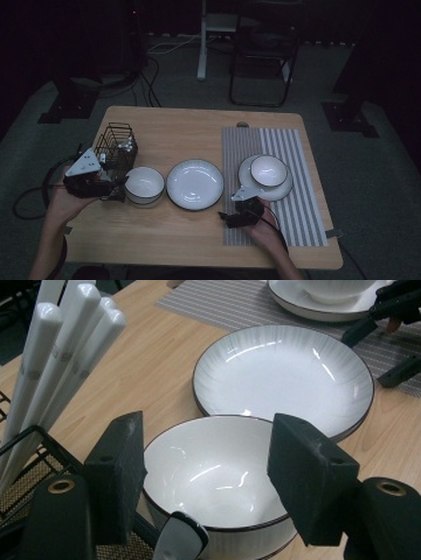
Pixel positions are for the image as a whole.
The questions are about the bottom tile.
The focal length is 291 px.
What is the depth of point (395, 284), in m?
0.326
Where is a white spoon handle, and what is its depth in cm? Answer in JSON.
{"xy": [176, 547], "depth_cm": 11.0}
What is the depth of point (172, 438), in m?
0.227
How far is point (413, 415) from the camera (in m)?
0.298
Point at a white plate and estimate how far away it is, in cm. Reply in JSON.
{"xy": [284, 372], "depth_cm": 34.2}
